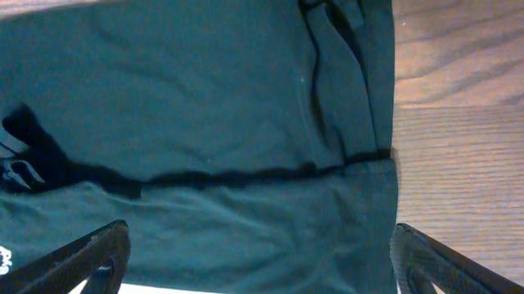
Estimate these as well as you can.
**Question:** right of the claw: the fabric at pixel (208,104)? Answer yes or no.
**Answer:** No

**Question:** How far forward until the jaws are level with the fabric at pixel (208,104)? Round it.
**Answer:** About 6 inches

